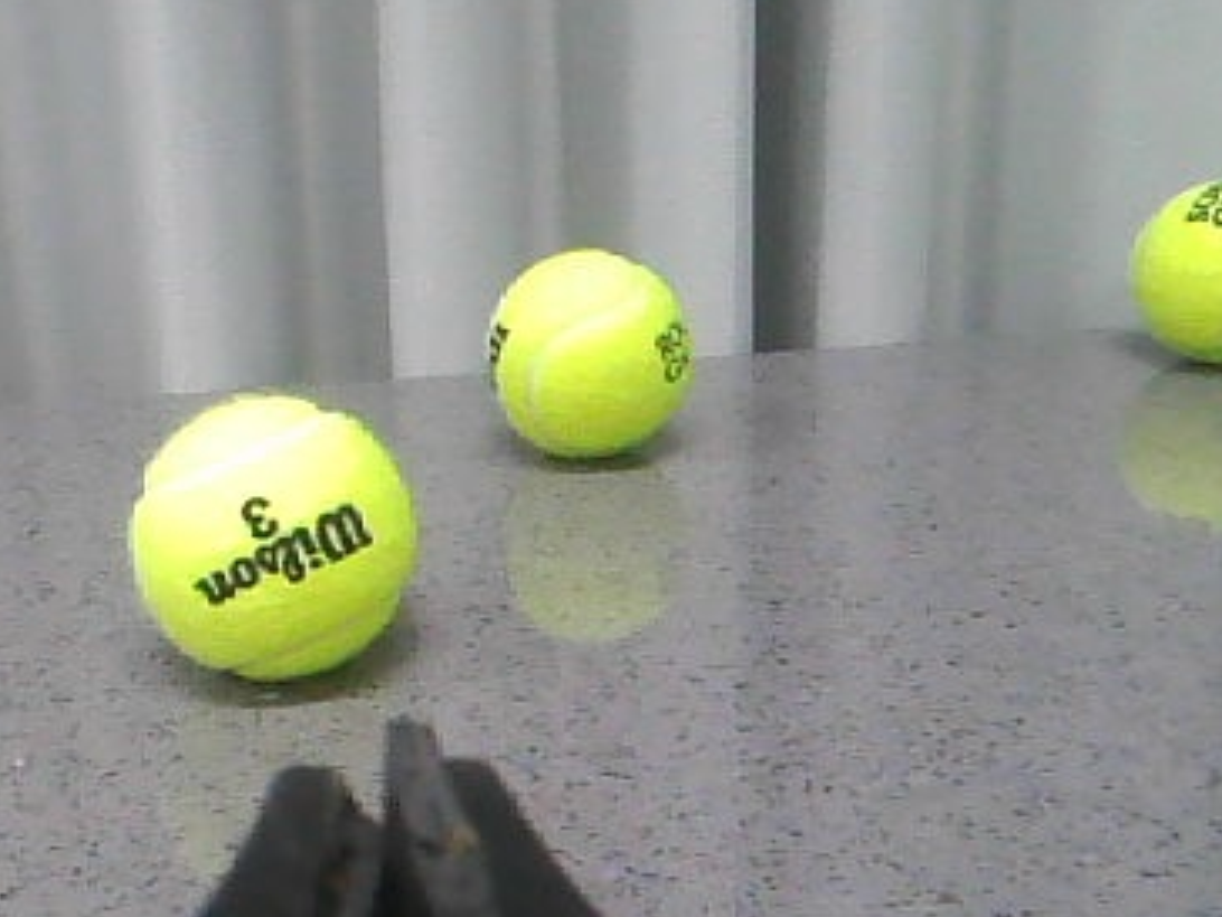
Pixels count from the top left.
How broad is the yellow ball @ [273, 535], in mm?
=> approx. 67 mm
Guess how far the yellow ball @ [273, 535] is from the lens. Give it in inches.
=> approx. 14.5 in
